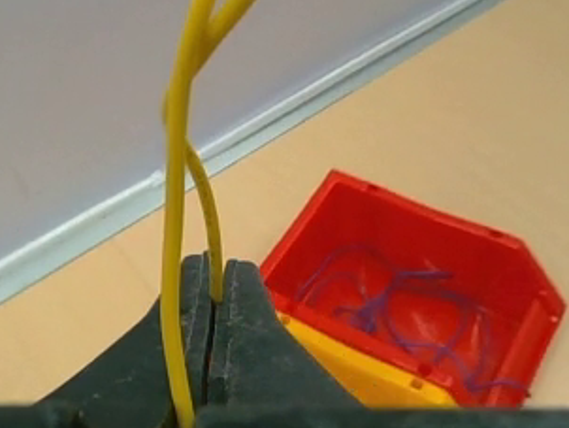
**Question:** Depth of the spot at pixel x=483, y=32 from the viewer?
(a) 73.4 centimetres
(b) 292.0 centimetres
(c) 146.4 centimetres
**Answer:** (a) 73.4 centimetres

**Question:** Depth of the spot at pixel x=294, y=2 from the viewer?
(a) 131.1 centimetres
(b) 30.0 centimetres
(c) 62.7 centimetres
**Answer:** (c) 62.7 centimetres

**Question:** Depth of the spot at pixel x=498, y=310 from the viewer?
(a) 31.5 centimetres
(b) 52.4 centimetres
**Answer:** (b) 52.4 centimetres

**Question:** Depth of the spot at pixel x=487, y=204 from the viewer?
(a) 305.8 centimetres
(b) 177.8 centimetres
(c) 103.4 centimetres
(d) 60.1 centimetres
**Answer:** (d) 60.1 centimetres

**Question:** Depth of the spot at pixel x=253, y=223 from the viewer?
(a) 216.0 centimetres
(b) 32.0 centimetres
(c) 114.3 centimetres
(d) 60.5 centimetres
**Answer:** (d) 60.5 centimetres

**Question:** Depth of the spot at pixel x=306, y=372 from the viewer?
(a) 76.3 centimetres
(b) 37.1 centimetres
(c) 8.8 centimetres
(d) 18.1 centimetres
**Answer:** (c) 8.8 centimetres

